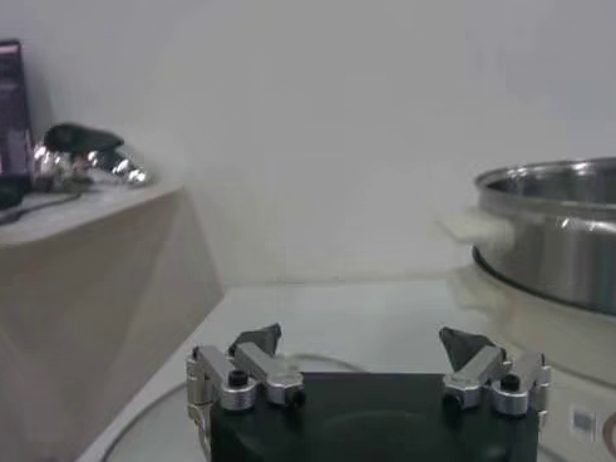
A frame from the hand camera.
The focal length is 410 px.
Range to pixel column 149, row 412? Give it in cm. Answer in JSON.
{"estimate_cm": 48.7}
Pixel column 403, row 167 from pixel column 498, row 102, distance? Give it in cm. Answer in JSON.
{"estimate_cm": 17.9}
How far into the scene is pixel column 498, row 102, counting from the camera? Give it in cm. Answer in JSON.
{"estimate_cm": 62.2}
Pick the farther one: pixel column 177, row 426 or pixel column 290, row 161. Answer in JSON.
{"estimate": "pixel column 290, row 161"}
